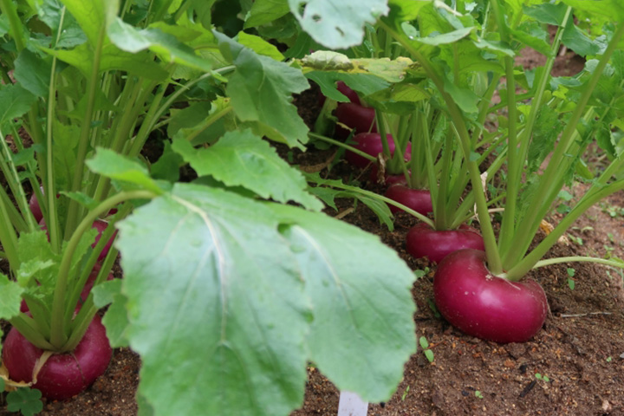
> Find which of the large green leaf at (353, 303) and the radish at (487, 300) lies farther from the camera.
radish
